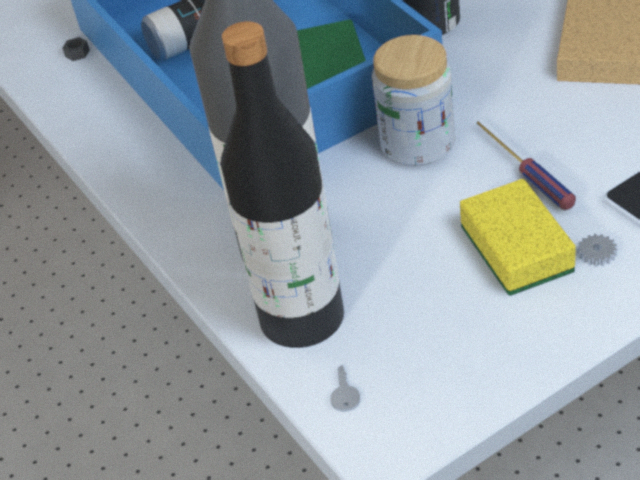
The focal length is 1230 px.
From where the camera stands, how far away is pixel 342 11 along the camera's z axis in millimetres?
1407

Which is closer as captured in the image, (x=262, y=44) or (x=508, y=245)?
(x=262, y=44)

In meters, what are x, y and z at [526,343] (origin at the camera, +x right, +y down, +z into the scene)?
(0.173, 0.087, 1.031)

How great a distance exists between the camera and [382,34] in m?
1.34

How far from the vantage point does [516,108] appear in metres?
1.25

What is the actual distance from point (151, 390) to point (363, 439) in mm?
958

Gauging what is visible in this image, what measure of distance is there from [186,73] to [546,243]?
49.3 cm

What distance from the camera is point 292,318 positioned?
1.03 m

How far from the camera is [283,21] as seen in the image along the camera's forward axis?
97.6 cm

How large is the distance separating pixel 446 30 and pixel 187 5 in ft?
0.94

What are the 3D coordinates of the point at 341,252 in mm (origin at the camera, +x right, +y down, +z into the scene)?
(20, 12, 1136)

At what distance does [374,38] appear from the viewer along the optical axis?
1.36 m

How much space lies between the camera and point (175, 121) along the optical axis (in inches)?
49.71

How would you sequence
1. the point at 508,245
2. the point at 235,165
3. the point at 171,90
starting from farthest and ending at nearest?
the point at 171,90
the point at 508,245
the point at 235,165

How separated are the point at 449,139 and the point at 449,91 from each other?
54mm

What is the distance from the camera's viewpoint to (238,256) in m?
1.15

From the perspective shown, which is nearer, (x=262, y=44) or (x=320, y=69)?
(x=262, y=44)
